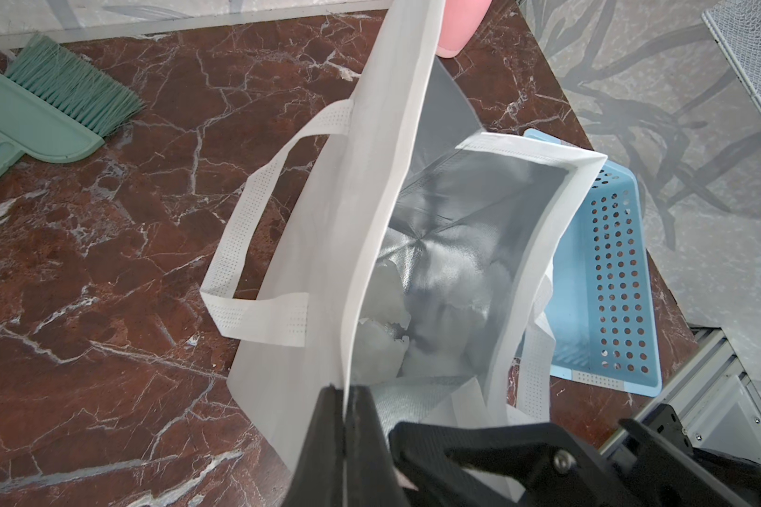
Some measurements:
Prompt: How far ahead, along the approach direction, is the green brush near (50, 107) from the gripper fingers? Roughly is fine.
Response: 29 centimeters

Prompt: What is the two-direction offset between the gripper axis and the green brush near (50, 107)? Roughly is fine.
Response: 32 centimeters left / 4 centimeters up

